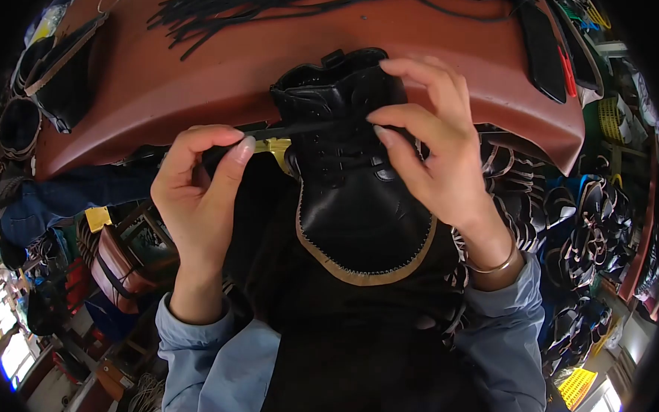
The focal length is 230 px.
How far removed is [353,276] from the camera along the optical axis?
277 mm

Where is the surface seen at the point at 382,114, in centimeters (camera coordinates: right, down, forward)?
(3.7, -6.4, 14.7)

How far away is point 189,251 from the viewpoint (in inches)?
5.30

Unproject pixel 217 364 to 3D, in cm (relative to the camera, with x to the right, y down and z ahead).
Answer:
(-10.3, 14.5, 15.6)

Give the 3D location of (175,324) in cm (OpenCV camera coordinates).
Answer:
(-16.6, 12.5, 18.1)

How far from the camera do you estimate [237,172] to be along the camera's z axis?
0.471 ft

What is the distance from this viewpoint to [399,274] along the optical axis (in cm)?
25.8

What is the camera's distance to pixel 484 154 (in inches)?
23.69

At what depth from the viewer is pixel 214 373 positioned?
0.479 feet

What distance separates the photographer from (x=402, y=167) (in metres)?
0.15

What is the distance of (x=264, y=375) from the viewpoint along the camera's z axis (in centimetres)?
15.5

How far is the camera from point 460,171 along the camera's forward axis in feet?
0.42

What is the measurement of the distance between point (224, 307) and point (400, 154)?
10.32 inches
